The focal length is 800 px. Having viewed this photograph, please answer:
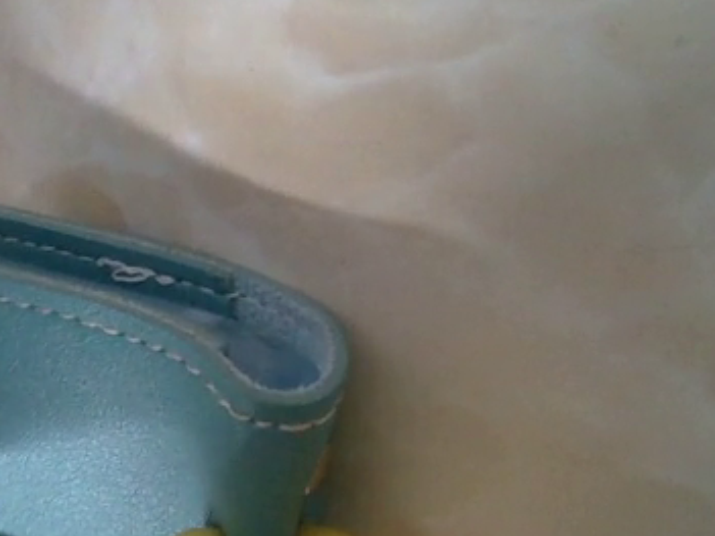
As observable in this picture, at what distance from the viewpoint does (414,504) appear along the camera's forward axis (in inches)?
3.52

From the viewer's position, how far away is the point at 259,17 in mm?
81

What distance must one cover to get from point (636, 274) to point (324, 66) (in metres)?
0.03

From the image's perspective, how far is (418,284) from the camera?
8.0cm

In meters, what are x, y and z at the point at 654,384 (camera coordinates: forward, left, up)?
(0.069, -0.024, -0.009)

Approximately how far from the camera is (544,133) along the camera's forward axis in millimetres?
68

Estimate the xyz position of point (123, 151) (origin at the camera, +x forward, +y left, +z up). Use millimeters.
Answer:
(101, 30, 15)

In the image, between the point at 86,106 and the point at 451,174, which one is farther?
the point at 86,106

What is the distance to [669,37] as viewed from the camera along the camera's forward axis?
0.06 metres

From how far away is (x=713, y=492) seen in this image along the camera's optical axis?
6.9cm

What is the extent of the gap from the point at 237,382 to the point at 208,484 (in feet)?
0.05

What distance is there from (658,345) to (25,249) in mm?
74

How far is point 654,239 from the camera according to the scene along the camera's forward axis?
0.07 meters

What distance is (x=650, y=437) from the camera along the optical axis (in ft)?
0.23

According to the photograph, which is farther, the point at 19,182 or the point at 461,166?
the point at 19,182

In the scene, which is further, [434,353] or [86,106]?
[86,106]

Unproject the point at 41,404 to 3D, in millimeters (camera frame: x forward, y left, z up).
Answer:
(91, 37, -16)

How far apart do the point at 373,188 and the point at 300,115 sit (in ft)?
0.04

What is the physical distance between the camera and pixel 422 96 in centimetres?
7.3

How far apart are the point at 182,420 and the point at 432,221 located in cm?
3.3

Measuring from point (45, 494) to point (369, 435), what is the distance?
42 mm
